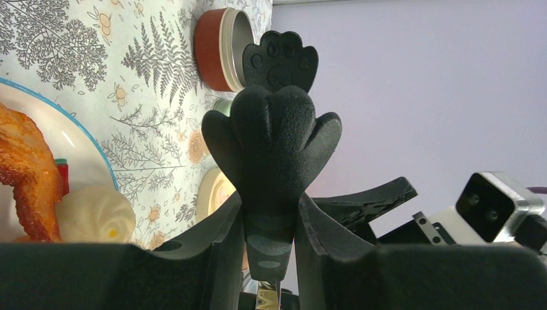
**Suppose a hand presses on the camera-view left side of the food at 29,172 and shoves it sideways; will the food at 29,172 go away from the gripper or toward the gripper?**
toward the gripper

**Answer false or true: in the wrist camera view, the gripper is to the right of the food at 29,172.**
true

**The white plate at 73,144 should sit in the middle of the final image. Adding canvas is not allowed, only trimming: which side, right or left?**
right

